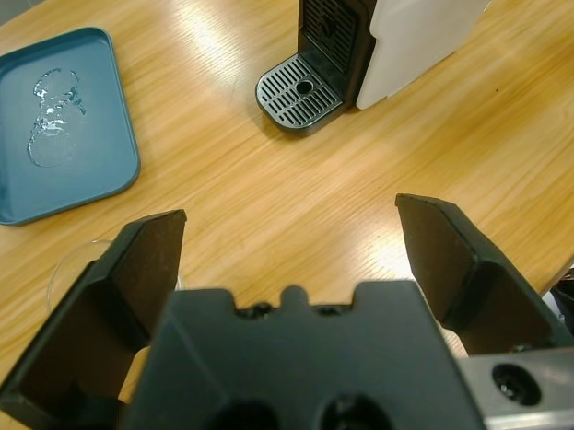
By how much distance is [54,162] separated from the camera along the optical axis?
1.022 feet

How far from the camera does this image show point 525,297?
0.06 m

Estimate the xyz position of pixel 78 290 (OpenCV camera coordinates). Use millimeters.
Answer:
(-52, 19, 67)

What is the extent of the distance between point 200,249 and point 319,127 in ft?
0.62

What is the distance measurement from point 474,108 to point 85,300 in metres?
0.41

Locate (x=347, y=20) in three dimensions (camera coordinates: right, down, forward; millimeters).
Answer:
(51, -162, 236)

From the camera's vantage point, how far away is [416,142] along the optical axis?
0.32m

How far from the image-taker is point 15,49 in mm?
364

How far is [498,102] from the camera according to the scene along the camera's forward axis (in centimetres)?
33.9

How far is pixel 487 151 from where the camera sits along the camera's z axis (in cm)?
31.8

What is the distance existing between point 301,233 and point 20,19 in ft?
1.64

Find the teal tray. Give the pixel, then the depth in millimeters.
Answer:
(53, 130), 324 millimeters

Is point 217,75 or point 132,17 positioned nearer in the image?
point 217,75

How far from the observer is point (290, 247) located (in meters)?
0.28

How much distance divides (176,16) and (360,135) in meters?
0.30

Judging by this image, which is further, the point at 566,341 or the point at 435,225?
the point at 435,225

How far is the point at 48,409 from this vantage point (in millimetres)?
51

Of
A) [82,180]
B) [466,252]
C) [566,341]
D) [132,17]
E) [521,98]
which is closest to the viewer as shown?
[566,341]
